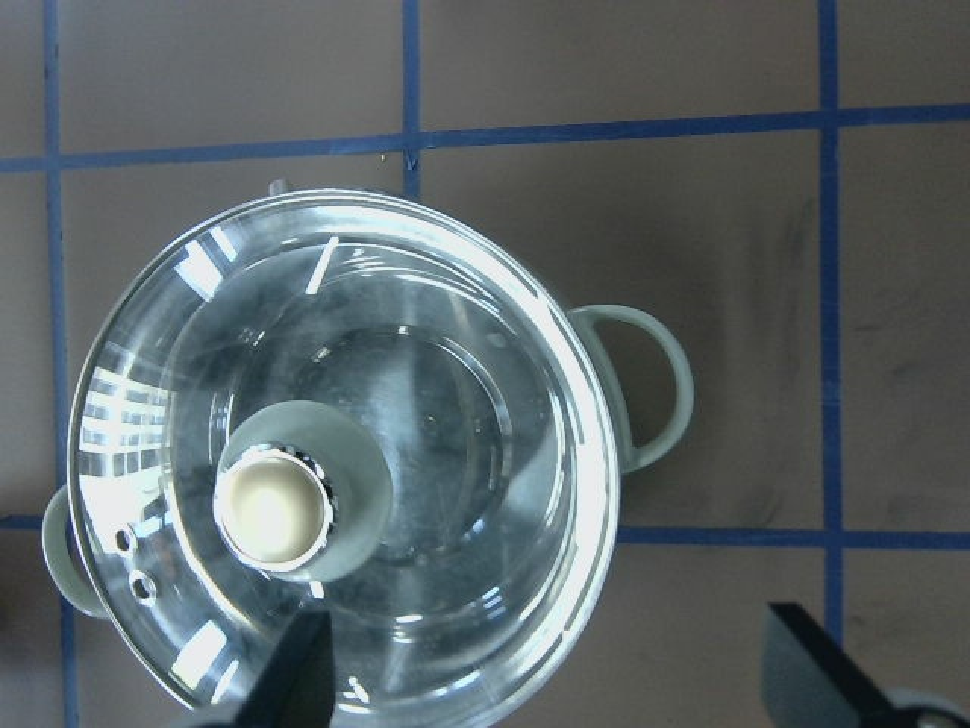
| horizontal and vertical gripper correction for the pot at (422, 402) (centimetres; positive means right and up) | (-5.0, +1.5) |
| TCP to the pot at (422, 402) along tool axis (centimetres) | 23.7 |
